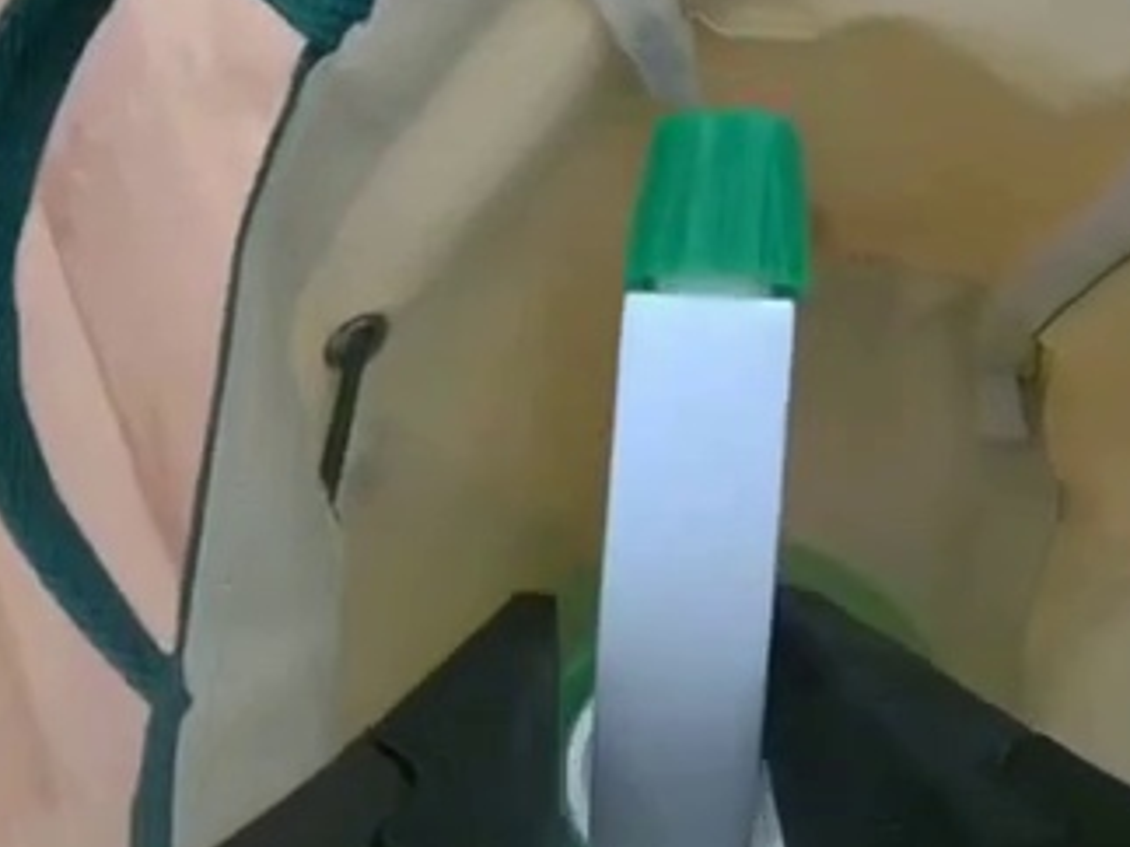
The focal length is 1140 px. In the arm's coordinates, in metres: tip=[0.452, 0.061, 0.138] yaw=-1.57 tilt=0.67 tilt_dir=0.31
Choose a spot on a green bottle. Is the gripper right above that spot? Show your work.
Green bottle: pixel (694, 474)
Going straight down, the gripper lands at: (666, 635)
Offset right in the image ~ 0.005 m
Offset up in the image ~ 0.011 m
Image right, in the arm's axes = (cos(yaw), sin(yaw)) = (cos(-1.57), sin(-1.57)) = (0.001, -1.000)
Image up, in the arm's axes = (-sin(yaw), cos(yaw)) = (1.000, 0.001)
Move = offset right * image right + offset up * image up = 0.005 * (0.001, -1.000) + 0.011 * (1.000, 0.001) = (0.011, -0.005) m
Goal = tip + move = (0.452, 0.061) + (0.011, -0.005) = (0.463, 0.056) m
Length of the move = sqrt(0.011**2 + (-0.005)**2) = 0.012 m
Lined up (within 0.02 m)? 0.012 < 0.02, so yes
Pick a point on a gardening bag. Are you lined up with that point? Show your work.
Gardening bag: pixel (848, 19)
Going straight down, the gripper lands at: (666, 635)
Offset right in the image ~ 0.023 m
Offset up in the image ~ 0.084 m
Image right, in the arm's axes = (cos(yaw), sin(yaw)) = (cos(-1.57), sin(-1.57)) = (0.001, -1.000)
Image up, in the arm's axes = (-sin(yaw), cos(yaw)) = (1.000, 0.001)
Move = offset right * image right + offset up * image up = 0.023 * (0.001, -1.000) + 0.084 * (1.000, 0.001) = (0.084, -0.023) m
Goal = tip + move = (0.452, 0.061) + (0.084, -0.023) = (0.536, 0.038) m
Length of the move = sqrt(0.084**2 + (-0.023)**2) = 0.087 m
Lined up (within 0.02 m)? 0.087 >= 0.02, so no
